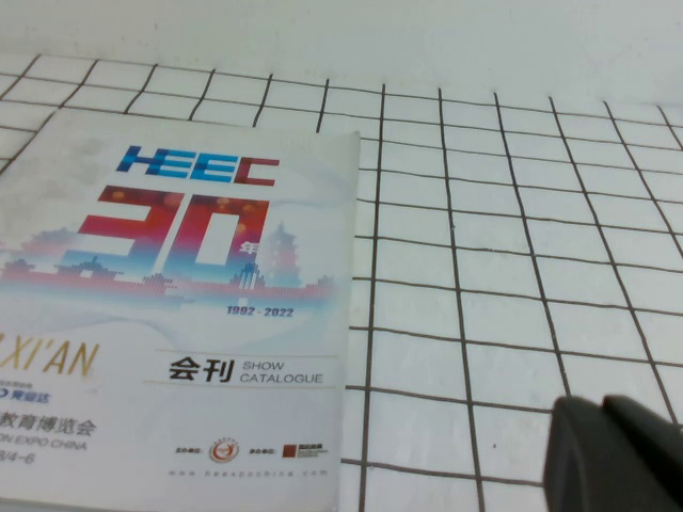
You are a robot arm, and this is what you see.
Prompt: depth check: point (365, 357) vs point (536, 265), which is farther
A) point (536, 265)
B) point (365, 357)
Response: A)

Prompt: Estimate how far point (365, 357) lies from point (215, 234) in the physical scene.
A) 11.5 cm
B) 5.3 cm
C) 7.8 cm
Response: A)

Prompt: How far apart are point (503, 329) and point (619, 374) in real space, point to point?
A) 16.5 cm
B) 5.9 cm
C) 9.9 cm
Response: B)

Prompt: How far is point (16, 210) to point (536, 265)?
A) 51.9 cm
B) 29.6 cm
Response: B)

